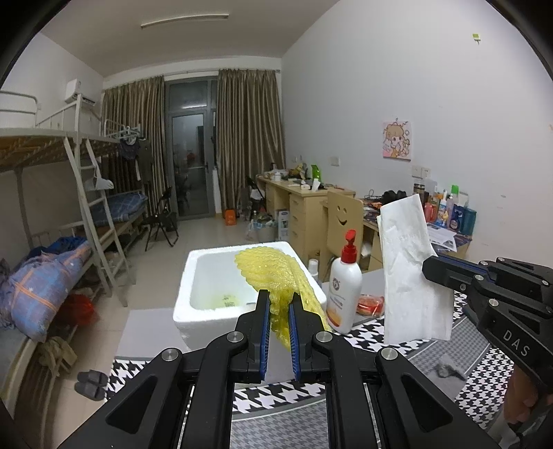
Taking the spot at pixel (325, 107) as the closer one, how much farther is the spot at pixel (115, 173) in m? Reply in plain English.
Close to 0.64 m.

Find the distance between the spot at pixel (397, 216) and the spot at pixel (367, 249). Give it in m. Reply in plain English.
Close to 1.09 m.

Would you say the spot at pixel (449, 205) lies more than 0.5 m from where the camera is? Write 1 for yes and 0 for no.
1

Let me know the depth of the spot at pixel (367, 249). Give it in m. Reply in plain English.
1.15 m from the camera.

